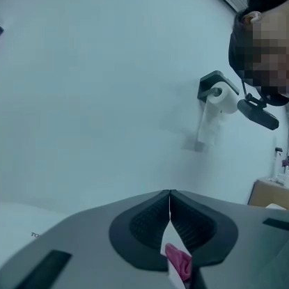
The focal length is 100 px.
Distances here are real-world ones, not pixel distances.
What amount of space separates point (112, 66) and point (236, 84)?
67.7 cm

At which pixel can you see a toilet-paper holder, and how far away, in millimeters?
(204, 87), 352 millimeters

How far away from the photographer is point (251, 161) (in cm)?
53.2

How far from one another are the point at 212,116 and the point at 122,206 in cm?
43.6

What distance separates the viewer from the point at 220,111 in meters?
0.402

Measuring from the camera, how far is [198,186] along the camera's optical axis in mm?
400

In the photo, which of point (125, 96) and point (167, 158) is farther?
point (167, 158)

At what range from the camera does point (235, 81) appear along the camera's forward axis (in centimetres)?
41.8

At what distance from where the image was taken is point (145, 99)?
315 mm

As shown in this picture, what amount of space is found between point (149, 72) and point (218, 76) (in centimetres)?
25.3

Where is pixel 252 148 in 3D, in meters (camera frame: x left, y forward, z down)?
(-0.775, 0.521, 0.044)

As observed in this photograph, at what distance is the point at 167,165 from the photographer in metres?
0.353

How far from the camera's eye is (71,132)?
0.275 m

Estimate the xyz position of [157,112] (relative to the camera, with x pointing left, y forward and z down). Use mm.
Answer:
(-38, 328, -101)

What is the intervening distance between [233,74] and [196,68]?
0.333 meters

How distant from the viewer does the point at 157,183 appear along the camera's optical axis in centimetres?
35.0

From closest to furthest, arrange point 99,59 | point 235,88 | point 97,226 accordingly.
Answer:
point 97,226 → point 99,59 → point 235,88

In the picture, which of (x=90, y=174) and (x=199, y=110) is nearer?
(x=90, y=174)
